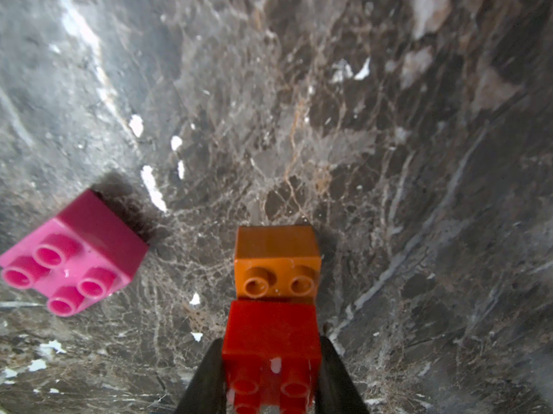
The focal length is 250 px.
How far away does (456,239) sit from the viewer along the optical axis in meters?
0.12

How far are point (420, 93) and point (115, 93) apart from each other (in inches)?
3.86

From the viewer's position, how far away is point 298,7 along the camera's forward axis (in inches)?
2.75

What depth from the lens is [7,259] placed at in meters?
0.08

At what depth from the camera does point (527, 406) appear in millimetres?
211

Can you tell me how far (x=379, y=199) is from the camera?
0.10 m

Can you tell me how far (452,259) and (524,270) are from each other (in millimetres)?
41

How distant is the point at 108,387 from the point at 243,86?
0.20m

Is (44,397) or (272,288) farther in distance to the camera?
(44,397)

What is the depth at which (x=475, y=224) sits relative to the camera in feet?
0.37

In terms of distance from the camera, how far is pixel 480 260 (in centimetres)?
12.4

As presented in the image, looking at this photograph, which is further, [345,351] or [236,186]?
[345,351]

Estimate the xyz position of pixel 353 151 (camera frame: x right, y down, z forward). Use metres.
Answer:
(0.028, -0.019, 0.092)

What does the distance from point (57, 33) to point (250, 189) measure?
0.07 metres

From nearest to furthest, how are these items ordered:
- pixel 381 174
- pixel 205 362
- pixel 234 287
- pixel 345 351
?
pixel 205 362 < pixel 381 174 < pixel 234 287 < pixel 345 351

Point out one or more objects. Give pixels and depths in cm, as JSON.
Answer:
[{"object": "pink brick", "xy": [75, 253], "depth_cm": 8.1}, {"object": "red brick", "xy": [272, 359], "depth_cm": 7.9}, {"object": "orange brick", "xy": [277, 256], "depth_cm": 9.0}]

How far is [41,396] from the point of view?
159 mm

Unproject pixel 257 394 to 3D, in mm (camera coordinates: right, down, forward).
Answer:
(-7, 59, 84)
